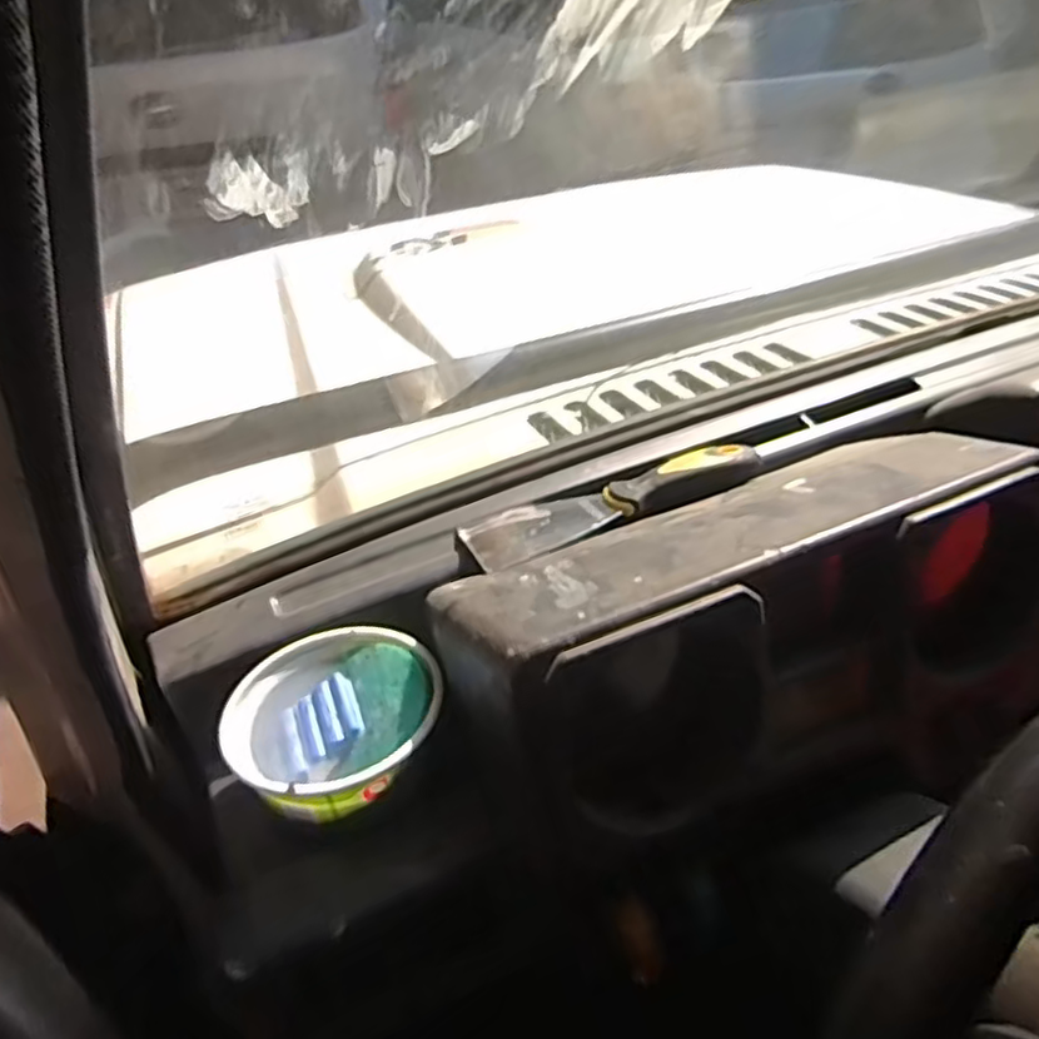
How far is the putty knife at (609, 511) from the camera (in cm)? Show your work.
Opposite edges: (458, 555), (759, 455)
True span across the line of sight ≈ 20.4 cm
Apparent span = √((759 − 458)² + (555 − 455)²) = 317 px
Focal length ≈ 790 px
Distance from the camera = focal length × true span ÷ apparent span = 790 × 20.4 ÷ 317 = 50.8 cm
